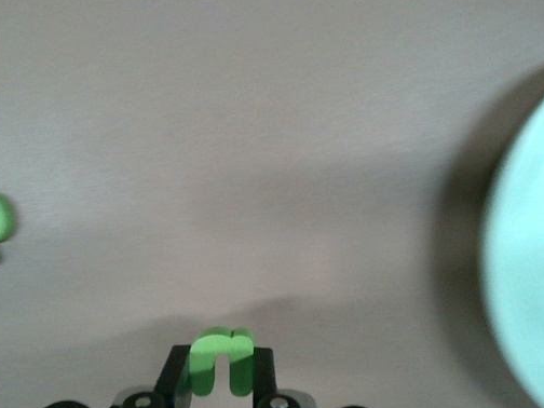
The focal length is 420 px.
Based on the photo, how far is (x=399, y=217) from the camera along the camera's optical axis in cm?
19.7

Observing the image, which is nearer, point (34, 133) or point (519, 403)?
point (34, 133)

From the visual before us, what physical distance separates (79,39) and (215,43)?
5.9cm

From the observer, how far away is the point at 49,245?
0.183 m

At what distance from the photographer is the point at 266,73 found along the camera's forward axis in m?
0.189

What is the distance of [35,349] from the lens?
184 millimetres

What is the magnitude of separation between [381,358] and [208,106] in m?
0.143

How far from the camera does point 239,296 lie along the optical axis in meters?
0.192

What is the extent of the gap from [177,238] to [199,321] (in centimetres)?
4.0

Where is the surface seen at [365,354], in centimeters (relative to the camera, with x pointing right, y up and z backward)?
(4.4, -7.2, -19.9)

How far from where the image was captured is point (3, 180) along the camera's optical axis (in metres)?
0.180

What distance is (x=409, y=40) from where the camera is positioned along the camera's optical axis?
194mm

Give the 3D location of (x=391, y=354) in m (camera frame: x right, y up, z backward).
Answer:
(0.057, -0.072, -0.200)

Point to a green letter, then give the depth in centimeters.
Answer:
(214, 343), 15.3 centimeters

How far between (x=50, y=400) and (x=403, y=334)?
0.170m

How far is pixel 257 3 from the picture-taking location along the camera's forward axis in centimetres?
18.7
